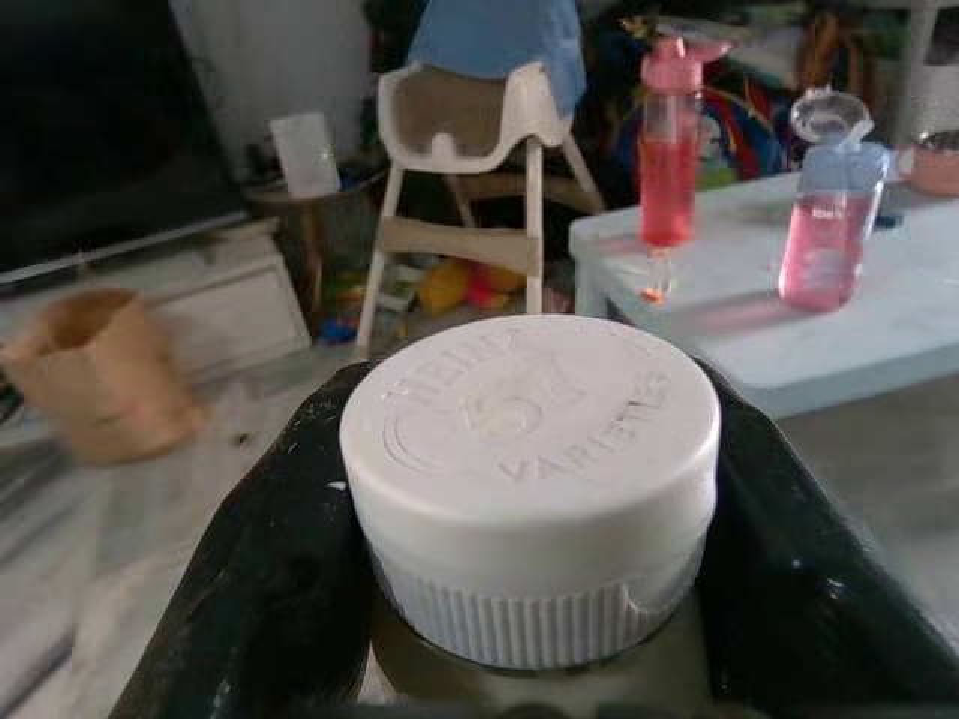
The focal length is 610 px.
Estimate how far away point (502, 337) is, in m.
0.07
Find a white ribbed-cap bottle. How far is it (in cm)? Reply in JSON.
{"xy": [526, 450], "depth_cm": 6.0}
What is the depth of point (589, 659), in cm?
6.3
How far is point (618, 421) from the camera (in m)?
0.06
